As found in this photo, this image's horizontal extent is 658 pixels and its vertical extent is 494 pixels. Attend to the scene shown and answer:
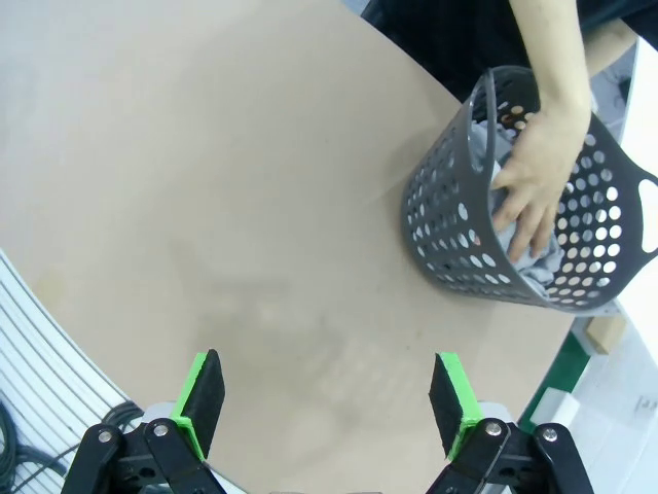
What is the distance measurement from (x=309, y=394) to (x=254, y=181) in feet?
0.843

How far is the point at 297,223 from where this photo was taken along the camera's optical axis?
0.433m

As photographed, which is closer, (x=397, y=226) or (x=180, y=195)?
(x=180, y=195)

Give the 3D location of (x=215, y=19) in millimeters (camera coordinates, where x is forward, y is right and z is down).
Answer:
(440, -162, -336)

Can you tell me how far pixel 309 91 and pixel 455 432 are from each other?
45.2 centimetres

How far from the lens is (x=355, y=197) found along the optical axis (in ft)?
1.489

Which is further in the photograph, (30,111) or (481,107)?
(30,111)

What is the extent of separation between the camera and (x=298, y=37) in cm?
46.4

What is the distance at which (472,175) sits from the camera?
26.1cm

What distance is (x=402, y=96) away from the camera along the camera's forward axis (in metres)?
0.489

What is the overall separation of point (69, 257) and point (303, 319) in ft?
0.955

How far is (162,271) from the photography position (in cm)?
39.1

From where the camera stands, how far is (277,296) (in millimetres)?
418

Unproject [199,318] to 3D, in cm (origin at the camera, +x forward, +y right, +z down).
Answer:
(39.5, -14.4, 7.0)

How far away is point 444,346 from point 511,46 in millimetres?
431

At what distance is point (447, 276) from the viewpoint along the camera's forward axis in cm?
39.3

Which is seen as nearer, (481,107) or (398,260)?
(481,107)

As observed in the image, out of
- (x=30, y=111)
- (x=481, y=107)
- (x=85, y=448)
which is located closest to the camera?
(x=85, y=448)

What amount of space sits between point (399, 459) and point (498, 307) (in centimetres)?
24.7

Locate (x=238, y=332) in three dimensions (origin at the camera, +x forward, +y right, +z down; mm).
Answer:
(403, -102, 87)

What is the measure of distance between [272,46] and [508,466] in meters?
0.521

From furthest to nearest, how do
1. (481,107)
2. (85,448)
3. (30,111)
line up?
(30,111) → (481,107) → (85,448)

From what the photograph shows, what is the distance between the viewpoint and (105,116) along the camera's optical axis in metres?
0.392
